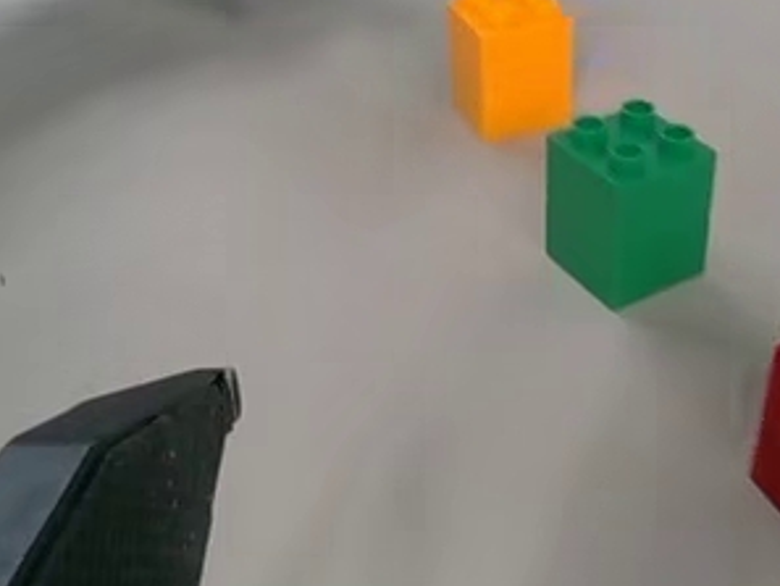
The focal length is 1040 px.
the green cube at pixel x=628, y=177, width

Approx. 4.3 cm.

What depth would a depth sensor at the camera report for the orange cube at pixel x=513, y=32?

Approx. 32.2 cm.

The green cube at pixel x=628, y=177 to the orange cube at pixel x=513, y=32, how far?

Approx. 9.3 cm.

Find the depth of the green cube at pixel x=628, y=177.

Approx. 25.3 cm.

